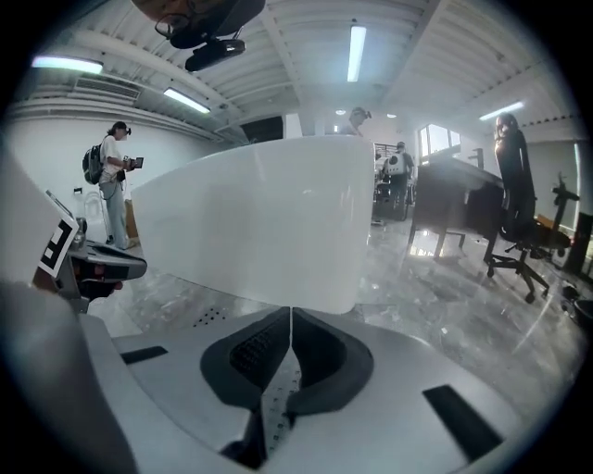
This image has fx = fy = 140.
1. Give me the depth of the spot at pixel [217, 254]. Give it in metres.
about 0.502 metres
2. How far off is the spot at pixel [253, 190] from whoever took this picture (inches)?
about 15.3 inches
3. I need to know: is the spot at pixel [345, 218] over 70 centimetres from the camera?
nope
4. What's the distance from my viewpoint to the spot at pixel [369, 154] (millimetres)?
about 300 millimetres
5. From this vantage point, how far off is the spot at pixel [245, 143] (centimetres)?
about 465.9 centimetres
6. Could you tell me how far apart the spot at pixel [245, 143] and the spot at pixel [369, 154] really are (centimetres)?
about 598.0 centimetres
